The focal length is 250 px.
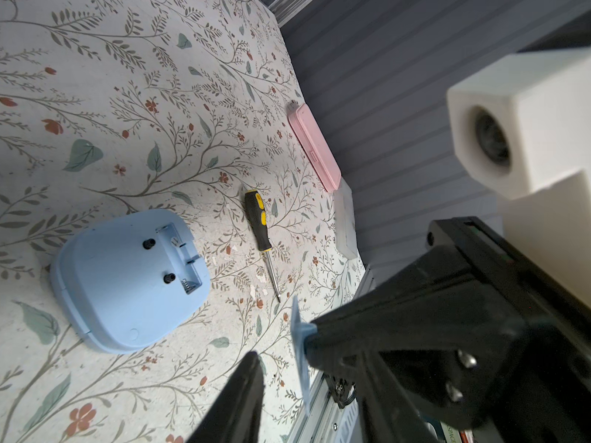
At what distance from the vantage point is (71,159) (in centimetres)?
20.2

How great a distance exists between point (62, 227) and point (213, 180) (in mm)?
155

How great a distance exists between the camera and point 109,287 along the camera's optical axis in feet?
0.55

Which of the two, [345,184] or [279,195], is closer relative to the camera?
[279,195]

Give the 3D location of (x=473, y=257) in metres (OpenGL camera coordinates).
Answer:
(0.075, -0.014, -0.101)

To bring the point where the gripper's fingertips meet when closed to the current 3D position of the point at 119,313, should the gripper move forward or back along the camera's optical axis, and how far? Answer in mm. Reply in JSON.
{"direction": "forward", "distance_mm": 72}

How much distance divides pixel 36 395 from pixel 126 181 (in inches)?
5.97

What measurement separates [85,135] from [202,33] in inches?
10.33

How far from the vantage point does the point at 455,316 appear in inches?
3.30

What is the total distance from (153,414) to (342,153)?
646 millimetres

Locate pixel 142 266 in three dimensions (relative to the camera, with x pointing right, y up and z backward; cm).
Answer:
(-11.1, -3.1, -18.6)

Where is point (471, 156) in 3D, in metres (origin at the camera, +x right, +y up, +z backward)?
(0.057, 0.020, -0.078)

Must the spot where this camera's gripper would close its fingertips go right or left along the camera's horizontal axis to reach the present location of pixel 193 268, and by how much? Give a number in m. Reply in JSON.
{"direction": "left", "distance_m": 0.092}

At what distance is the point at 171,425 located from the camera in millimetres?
207

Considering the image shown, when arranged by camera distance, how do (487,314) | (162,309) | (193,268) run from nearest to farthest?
(487,314) → (162,309) → (193,268)

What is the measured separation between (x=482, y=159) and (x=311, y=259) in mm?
402

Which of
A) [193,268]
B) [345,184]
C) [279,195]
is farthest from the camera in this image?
[345,184]

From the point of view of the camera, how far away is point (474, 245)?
10.6 centimetres

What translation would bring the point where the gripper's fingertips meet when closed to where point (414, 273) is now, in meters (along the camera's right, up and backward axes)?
(0.047, 0.029, -0.011)

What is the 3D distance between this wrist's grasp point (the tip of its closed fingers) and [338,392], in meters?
0.37

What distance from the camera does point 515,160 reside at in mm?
61

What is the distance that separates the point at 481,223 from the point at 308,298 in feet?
1.09

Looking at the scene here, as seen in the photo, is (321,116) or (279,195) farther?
(321,116)

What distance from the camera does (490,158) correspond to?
71mm

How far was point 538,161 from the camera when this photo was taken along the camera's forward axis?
0.06 metres

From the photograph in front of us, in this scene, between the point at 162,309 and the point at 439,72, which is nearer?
the point at 162,309

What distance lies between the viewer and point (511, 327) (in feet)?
0.24
